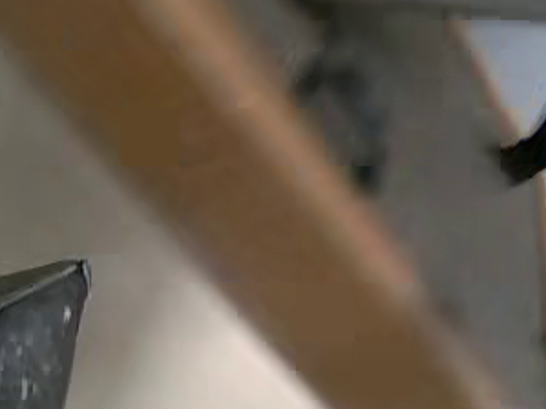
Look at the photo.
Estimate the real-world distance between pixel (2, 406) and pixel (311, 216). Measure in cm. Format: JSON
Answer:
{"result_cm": 4.3}
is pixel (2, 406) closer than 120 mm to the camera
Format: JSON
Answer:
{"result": true}
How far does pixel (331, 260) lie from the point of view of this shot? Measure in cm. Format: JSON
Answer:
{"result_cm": 9.7}
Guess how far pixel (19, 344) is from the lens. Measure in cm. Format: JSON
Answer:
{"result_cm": 7.5}
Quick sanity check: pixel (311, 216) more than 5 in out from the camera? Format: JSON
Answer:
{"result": false}
